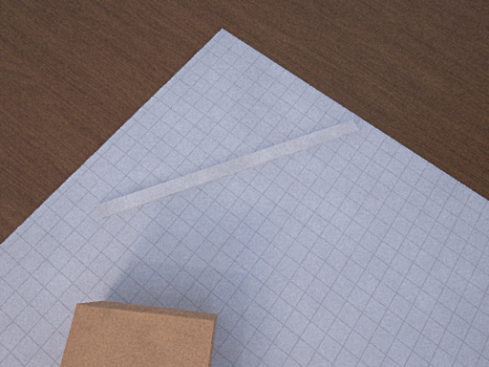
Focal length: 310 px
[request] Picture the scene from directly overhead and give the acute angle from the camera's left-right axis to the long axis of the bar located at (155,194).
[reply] 21 degrees.
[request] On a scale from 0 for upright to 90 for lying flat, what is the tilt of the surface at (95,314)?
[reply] 90 degrees.
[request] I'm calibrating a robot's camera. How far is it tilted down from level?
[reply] 71 degrees.
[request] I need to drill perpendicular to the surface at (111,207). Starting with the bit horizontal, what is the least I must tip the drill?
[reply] 89 degrees.
